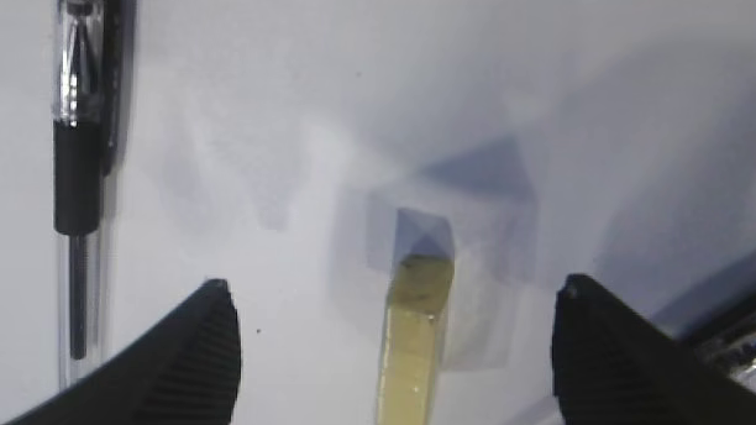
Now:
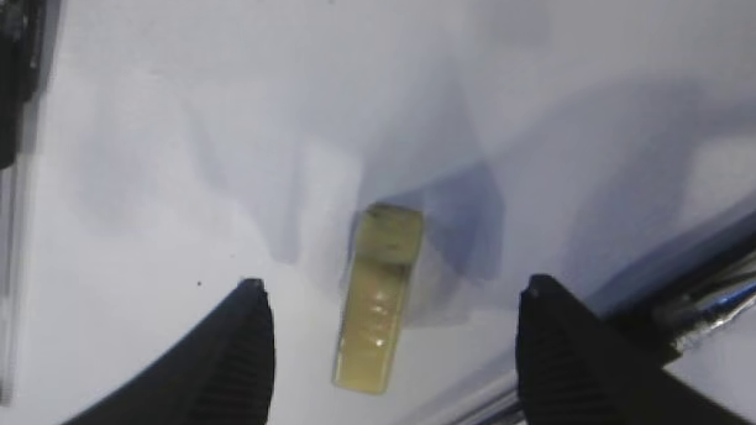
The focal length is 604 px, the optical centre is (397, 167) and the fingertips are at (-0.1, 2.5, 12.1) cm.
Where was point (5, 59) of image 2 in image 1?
[89, 141]
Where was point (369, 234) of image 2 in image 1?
[403, 285]
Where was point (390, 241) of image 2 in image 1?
[421, 291]
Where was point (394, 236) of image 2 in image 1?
[425, 286]
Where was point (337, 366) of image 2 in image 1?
[379, 410]
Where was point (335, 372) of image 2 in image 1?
[377, 416]
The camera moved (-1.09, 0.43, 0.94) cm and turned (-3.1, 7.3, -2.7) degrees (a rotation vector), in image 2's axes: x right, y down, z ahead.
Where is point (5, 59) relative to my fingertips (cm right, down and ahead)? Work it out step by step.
Match in image 1: (89, 141)
Lens distortion: small
Without the rotation = (89, 141) rotated by (3.1, -7.3, 2.7) degrees = (-15, 87)
Parallax in y = 87 − 59 = 28 px
Pixels from centre = 87 − 167 = -80 px
Depth = (focal length × move down − pixels from centre × move ahead) / parallax = (604 × 0.43 − (-80) × 0.94) / 28 = (259.72 − (-75.2)) / 28 = 334.92 / 28 = 12.0 cm
Right of the camera = (x − centre x) × depth / focal length = (5 − 397) × 12.0 / 604 = -7.8 cm
Down from the camera = (y − centre y) × depth / focal length = (59 − 167) × 12.0 / 604 = -2.1 cm
From the fingertips = (right, down, depth) − fingertips = (-7.8, -2.1, 12.0) − (-0.1, 2.5, 12.1) = (-7.7, -4.6, -0.1) cm
Between the fingers? no
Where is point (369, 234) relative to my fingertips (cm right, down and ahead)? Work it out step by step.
Match in image 1: (403, 285)
Lens distortion: small
Without the rotation = (403, 285) rotated by (3.1, -7.3, 2.7) degrees = (321, 250)
Parallax in x = 321 − 369 = -48 px
Pixels from centre = 321 − 397 = -76 px
Depth = (focal length × move right − pixels from centre × move ahead) / parallax = (604 × (-1.09) − (-76) × 0.94) / (-48) = (-658.36 − (-71.44)) / (-48) = -586.92 / (-48) = 12.2 cm
Right of the camera = (x − centre x) × depth / focal length = (369 − 397) × 12.2 / 604 = -0.6 cm
Down from the camera = (y − centre y) × depth / focal length = (234 − 167) × 12.2 / 604 = 1.4 cm
From the fingertips = (right, down, depth) − fingertips = (-0.6, 1.4, 12.2) − (-0.1, 2.5, 12.1) = (-0.5, -1.1, 0.1) cm
Between the fingers? maybe
